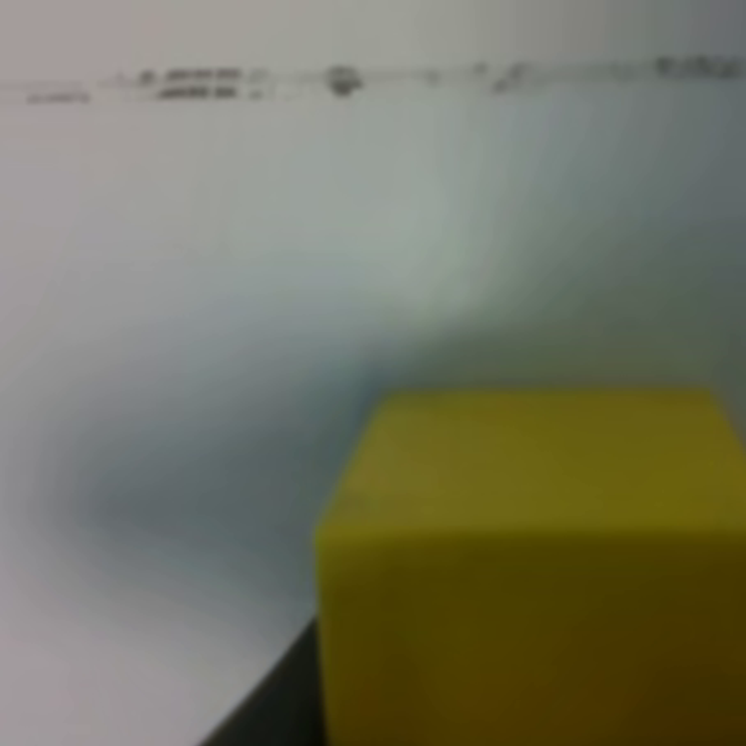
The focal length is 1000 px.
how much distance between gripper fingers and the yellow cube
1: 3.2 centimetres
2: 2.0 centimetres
1: 3.2 centimetres
